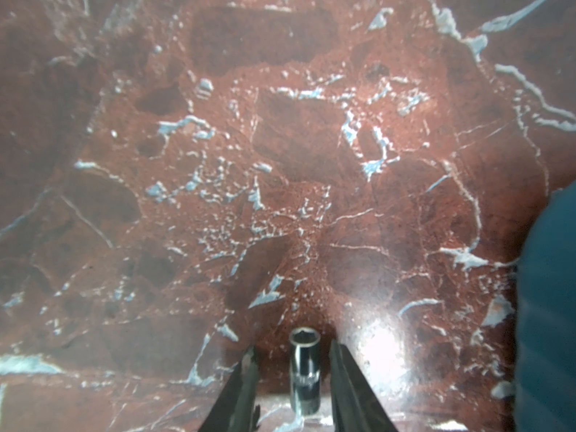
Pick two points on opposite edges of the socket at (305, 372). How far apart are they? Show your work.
True span ≈ 1.1 cm
Opposite edges: (289, 372), (320, 372)
Apparent span = 320 - 289 = 31 px
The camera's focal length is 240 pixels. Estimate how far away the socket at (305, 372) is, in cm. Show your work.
Distance from the camera = focal length × true span / apparent span = 240 × 1.1 / 31 = 8.5 cm
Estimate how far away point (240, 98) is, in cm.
9.0
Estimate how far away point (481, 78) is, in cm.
9.1
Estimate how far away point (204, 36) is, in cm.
8.8
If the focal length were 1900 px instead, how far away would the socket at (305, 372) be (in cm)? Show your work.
Distance from the camera = focal length × true span / apparent span = 1900 × 1.1 / 31 = 67.4 cm
